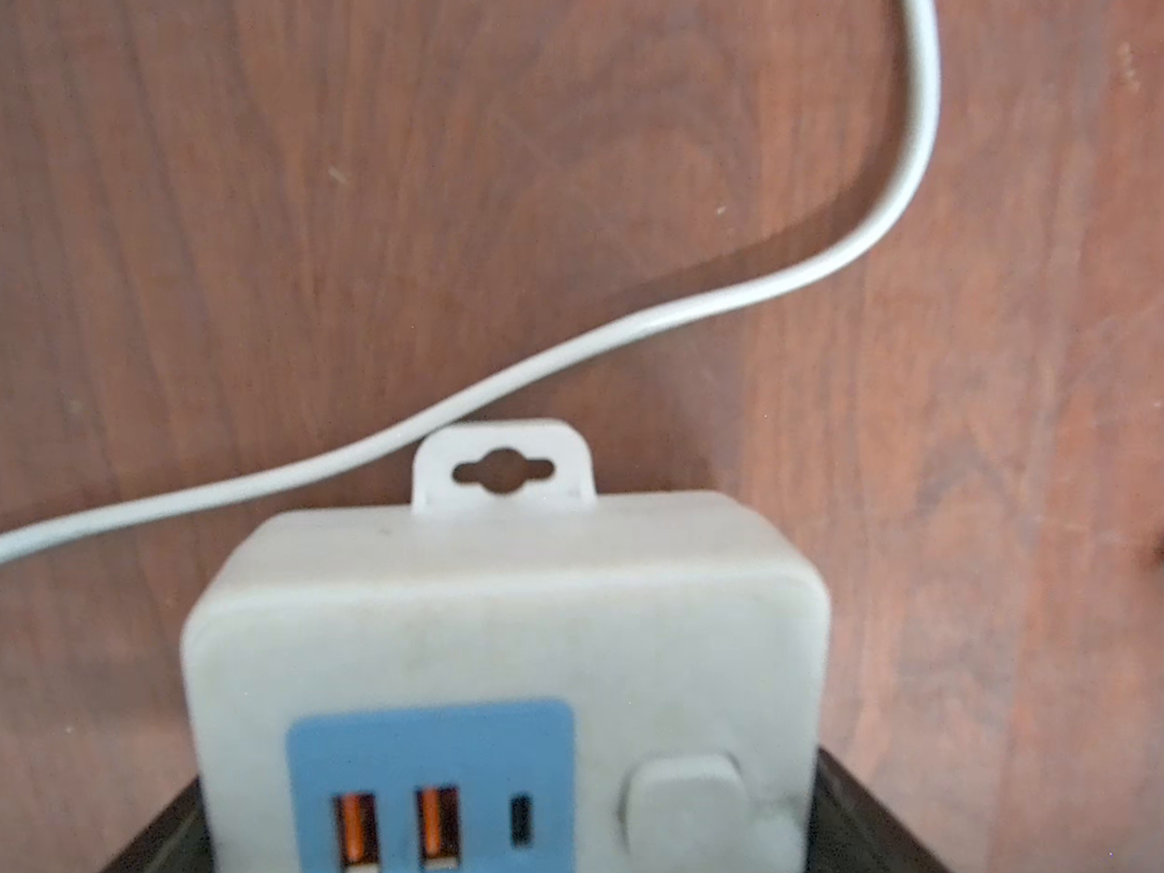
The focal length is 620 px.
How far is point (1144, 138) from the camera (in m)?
0.098
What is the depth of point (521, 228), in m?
0.091
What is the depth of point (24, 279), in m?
0.085
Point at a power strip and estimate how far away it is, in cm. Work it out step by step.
Location: (502, 690)
Edges: (187, 692), (821, 687)
Apparent span = √((821 − 187)² + (692 − 687)²) = 634 px
Physical span ≈ 7.0 cm
Depth = focal length × physical span / apparent span = 620 × 7.0 / 634 = 6.8 cm
